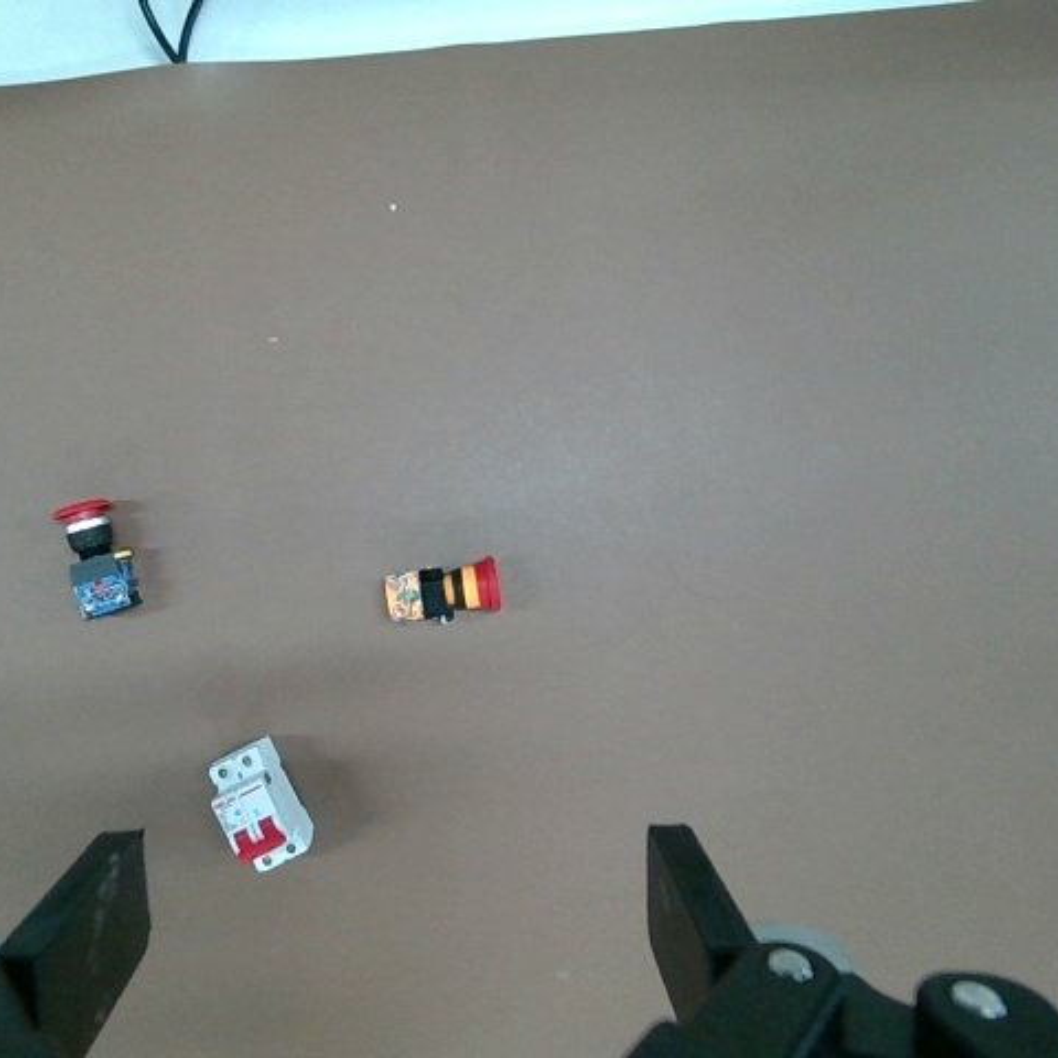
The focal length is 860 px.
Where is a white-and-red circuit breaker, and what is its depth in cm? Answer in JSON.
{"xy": [258, 805], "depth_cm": 53.6}
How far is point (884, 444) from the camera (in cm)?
61.3
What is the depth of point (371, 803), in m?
0.600
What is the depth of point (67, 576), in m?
0.600
